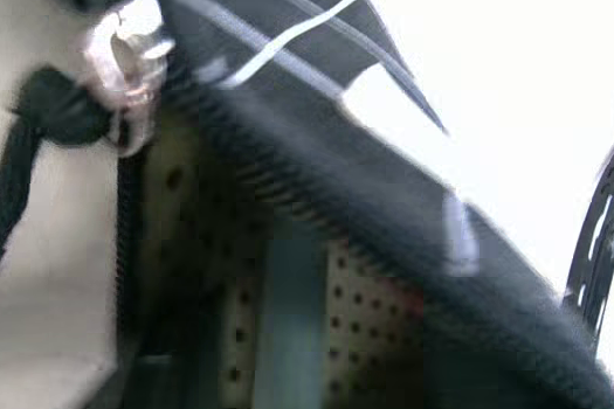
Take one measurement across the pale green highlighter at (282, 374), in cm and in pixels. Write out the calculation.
Actual span ≈ 1.5 cm
Endpoints: (255, 372), (323, 377)
Span in pixels = √((323 − 255)² + (377 − 372)²) = 68 px
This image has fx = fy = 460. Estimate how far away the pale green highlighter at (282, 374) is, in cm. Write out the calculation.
Distance = focal length × actual span / span in pixels = 460 × 1.5 / 68 = 10.1 cm
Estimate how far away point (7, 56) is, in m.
0.091
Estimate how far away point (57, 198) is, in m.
0.098
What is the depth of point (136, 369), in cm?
6.4
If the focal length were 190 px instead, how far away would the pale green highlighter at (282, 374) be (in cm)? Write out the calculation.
Distance = focal length × actual span / span in pixels = 190 × 1.5 / 68 = 4.2 cm
